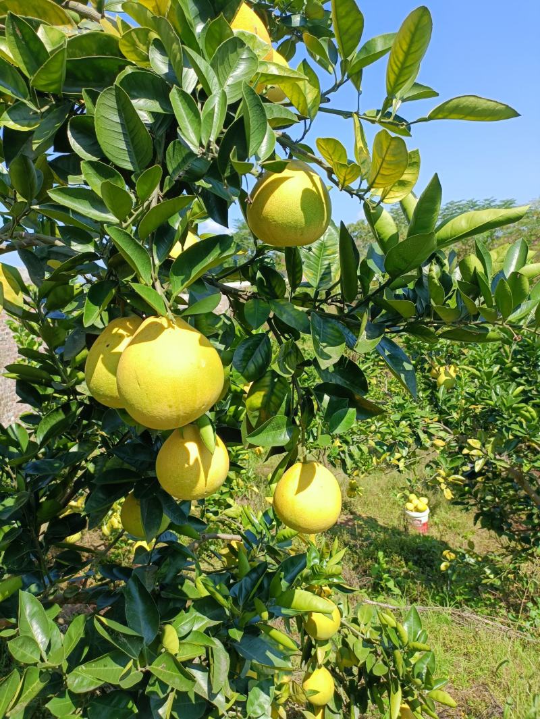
Between the green leaf located at (472, 110) and the yellow pomelo located at (168, 375), the more distant from the lens is the green leaf.
The z-distance from the camera to the glossy dark green leaf located at (408, 51) is 85.7 cm.
From where the picture was taken, the point at (156, 92) is about 85.6 cm away.
From where the picture was taken, the point at (329, 256) is about 112.8 cm away.
